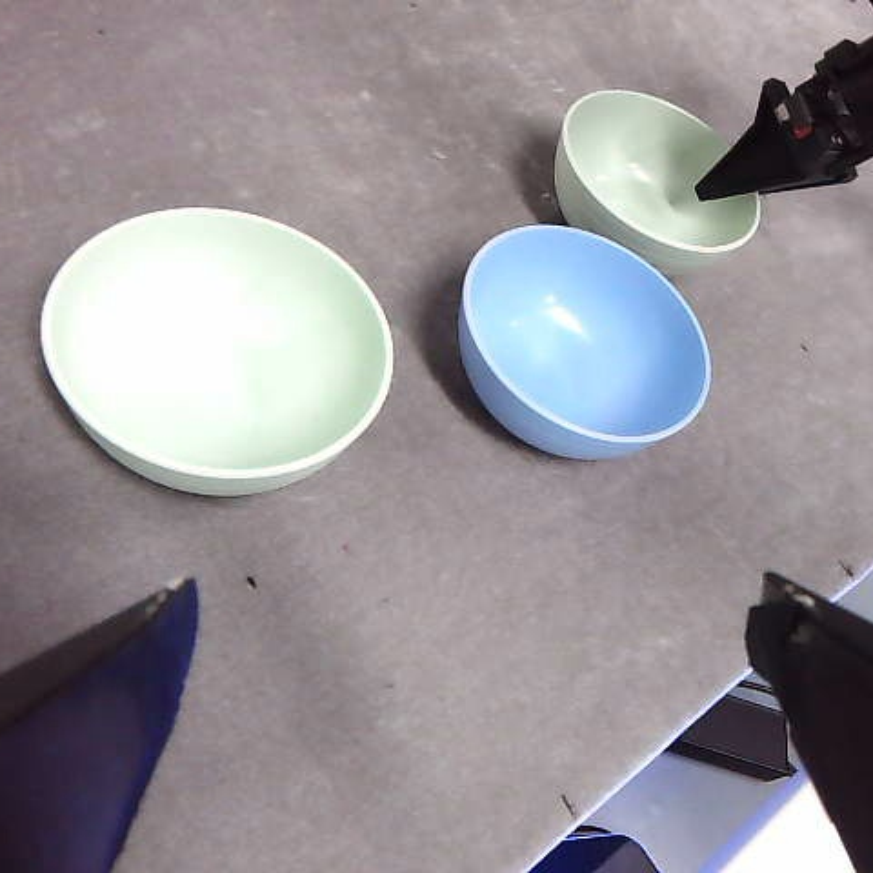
1. teleop here, will the green bowl at column 217, row 350 fit between the pads at 6.5 centimetres open?
nope
2. Work out how far the green bowl at column 217, row 350 is from the blue bowl at column 584, row 350.
20.2 centimetres
3. Depth estimate for the blue bowl at column 584, row 350, please.
47.3 centimetres
